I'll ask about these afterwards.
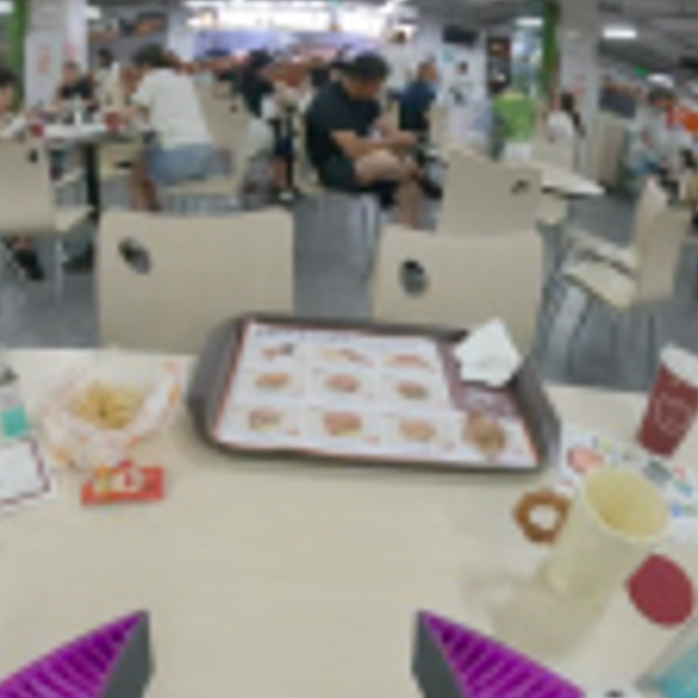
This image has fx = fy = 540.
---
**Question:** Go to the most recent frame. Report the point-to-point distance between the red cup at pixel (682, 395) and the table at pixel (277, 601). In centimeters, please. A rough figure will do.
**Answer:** about 53cm

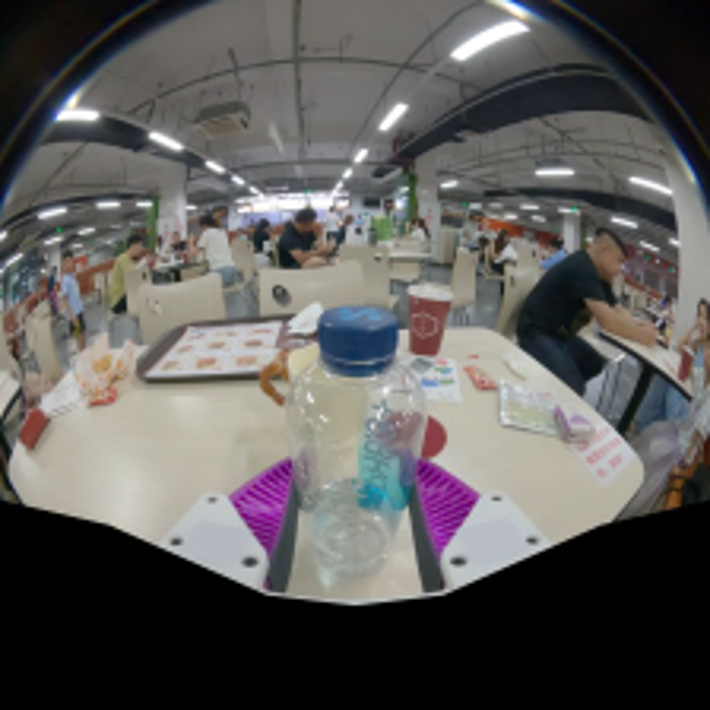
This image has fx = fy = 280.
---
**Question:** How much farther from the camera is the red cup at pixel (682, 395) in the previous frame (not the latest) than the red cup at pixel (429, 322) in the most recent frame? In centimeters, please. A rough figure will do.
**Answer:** 8cm

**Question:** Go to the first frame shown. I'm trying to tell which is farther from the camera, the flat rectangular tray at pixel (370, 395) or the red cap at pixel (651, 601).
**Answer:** the flat rectangular tray

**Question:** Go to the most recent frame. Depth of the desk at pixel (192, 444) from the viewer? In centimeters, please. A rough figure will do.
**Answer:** about 30cm

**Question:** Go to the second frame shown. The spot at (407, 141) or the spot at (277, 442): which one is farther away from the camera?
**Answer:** the spot at (407, 141)

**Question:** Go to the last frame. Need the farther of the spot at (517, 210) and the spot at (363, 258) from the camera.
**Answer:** the spot at (517, 210)

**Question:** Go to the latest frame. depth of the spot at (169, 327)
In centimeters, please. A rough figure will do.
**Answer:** about 78cm

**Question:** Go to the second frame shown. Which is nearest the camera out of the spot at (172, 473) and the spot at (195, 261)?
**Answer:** the spot at (172, 473)

